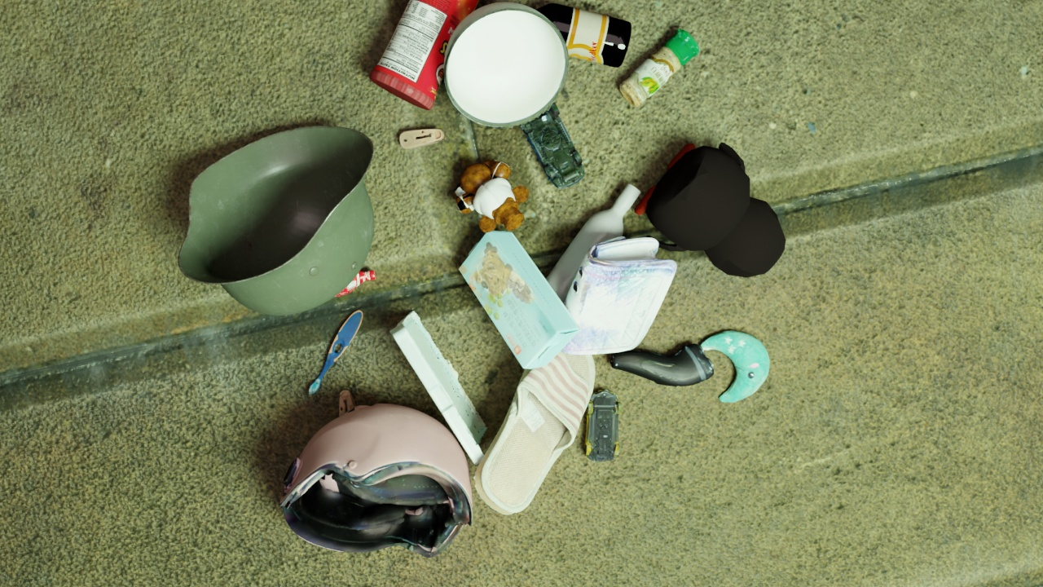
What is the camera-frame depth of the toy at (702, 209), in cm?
96.7
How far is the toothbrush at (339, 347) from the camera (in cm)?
101.8
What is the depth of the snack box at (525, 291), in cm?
95.5
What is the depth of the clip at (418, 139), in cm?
98.1
